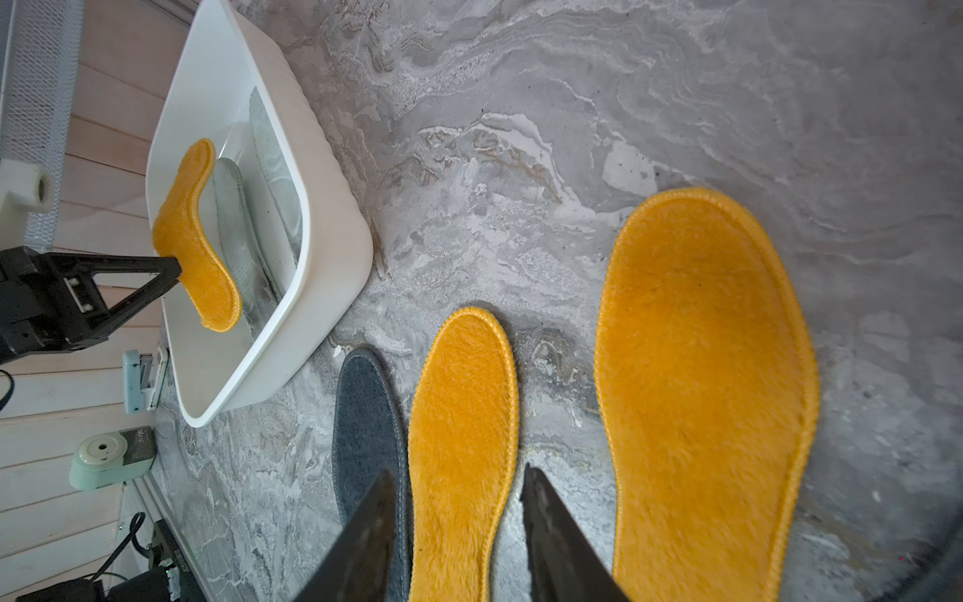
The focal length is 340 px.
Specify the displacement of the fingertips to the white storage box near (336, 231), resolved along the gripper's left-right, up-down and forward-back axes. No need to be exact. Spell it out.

Left: eighty-eight millimetres / up: twenty-three millimetres / forward: one hundred sixty-one millimetres.

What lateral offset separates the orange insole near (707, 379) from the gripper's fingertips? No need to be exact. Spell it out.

Right: one hundred five millimetres.

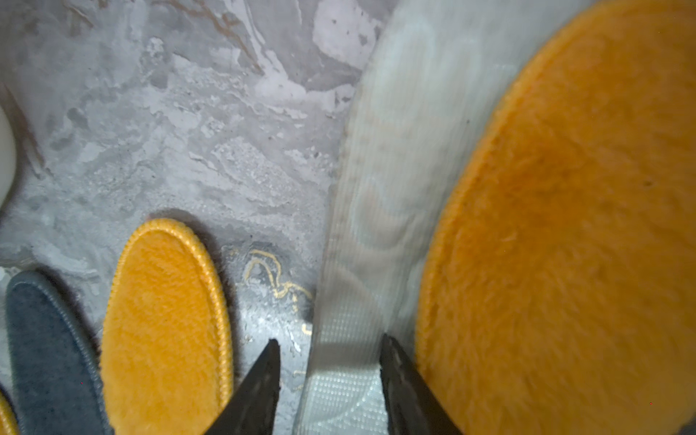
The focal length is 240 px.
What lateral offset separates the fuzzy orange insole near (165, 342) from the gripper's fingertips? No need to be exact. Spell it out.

Left: eighty-five millimetres.

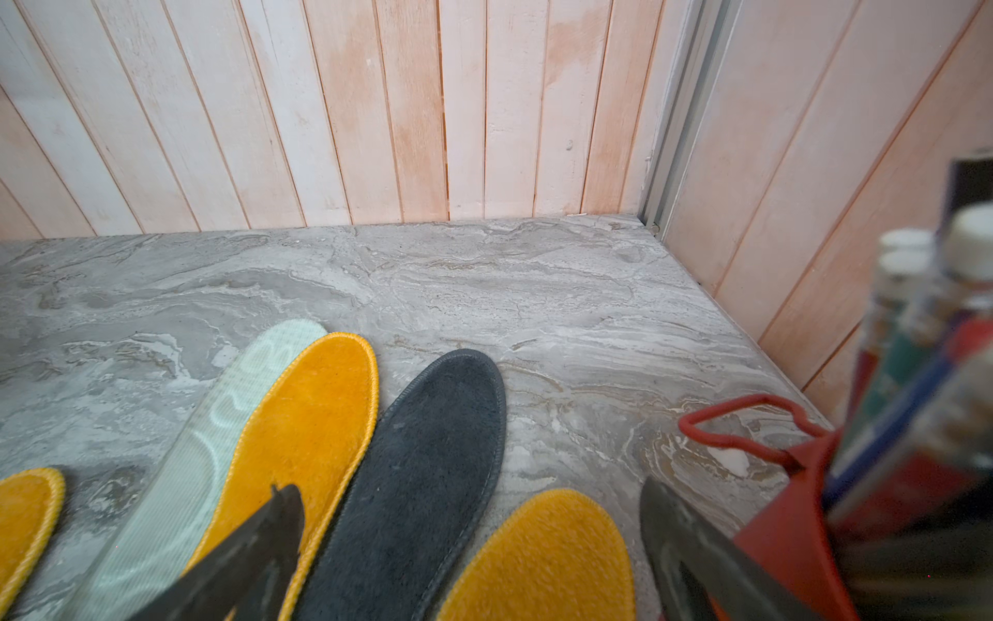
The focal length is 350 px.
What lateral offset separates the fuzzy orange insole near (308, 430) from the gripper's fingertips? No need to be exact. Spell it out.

Left: one hundred nine millimetres.

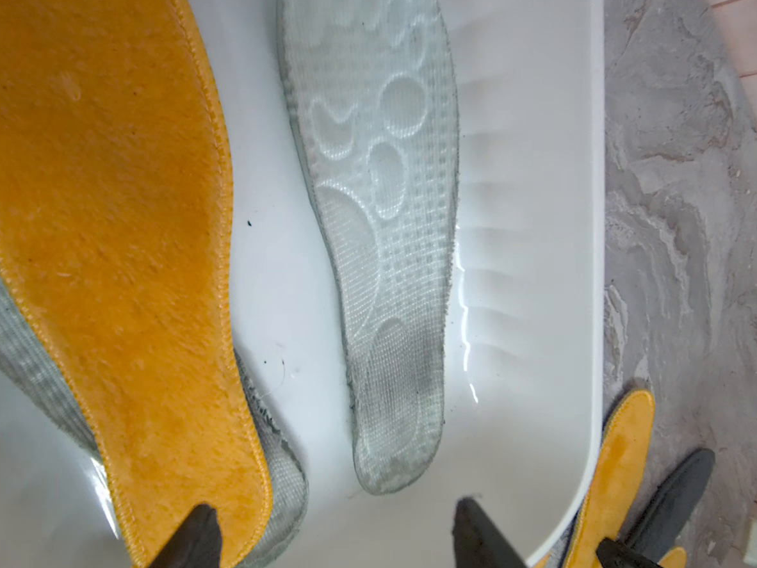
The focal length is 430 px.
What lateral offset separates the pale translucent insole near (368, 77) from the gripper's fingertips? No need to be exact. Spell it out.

Right: thirteen millimetres.

